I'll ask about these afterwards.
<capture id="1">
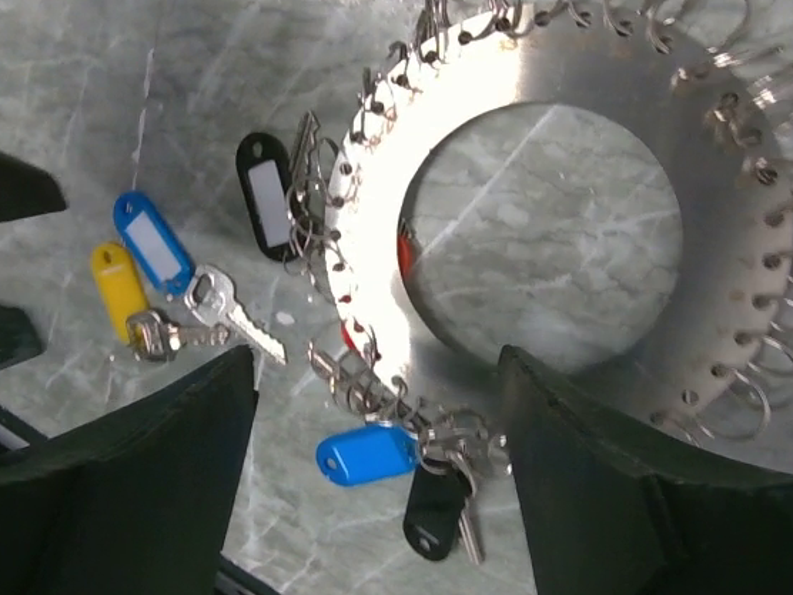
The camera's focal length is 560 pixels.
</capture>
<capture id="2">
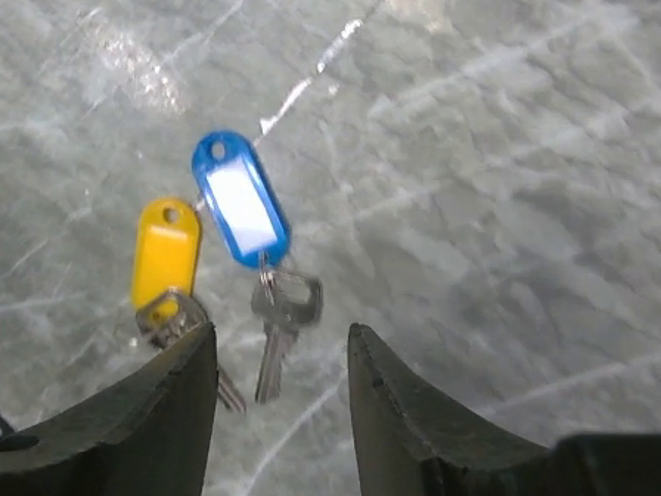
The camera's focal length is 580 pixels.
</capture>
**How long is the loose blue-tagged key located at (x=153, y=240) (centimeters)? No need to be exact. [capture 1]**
5

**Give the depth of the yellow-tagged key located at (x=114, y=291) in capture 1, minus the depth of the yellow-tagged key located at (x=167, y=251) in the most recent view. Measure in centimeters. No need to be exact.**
4

